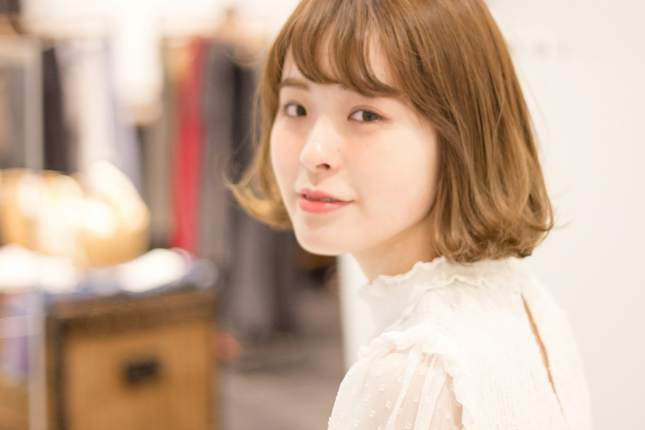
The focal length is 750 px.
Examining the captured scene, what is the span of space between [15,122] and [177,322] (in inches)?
52.4

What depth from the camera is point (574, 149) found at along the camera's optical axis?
42.2 inches

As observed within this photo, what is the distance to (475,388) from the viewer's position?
0.72 meters

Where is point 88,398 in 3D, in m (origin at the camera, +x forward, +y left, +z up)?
(2.77, 0.80, -0.63)

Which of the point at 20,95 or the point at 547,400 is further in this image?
the point at 20,95

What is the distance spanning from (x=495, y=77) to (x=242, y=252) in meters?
3.24

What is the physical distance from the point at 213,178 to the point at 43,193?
0.92 meters

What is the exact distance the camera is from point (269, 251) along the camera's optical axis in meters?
3.98

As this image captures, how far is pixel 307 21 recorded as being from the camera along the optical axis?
801 millimetres

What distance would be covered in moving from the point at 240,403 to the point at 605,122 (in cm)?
336

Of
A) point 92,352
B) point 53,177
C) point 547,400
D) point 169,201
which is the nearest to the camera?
point 547,400

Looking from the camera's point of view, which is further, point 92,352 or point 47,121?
point 47,121

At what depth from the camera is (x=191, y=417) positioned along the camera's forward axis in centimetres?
296

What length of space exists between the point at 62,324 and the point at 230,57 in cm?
158

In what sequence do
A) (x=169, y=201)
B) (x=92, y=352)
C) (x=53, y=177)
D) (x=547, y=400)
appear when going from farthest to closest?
1. (x=169, y=201)
2. (x=53, y=177)
3. (x=92, y=352)
4. (x=547, y=400)

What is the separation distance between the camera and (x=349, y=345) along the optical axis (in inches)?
62.7

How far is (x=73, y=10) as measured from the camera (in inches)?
178

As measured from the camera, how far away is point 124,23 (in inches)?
179

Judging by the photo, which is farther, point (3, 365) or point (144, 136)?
point (144, 136)

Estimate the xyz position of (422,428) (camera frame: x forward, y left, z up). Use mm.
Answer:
(693, -92, -193)

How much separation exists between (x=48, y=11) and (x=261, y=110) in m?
3.89

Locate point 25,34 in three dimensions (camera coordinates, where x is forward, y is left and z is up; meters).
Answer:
(3.40, 1.30, 0.80)

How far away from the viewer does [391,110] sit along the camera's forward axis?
777 millimetres
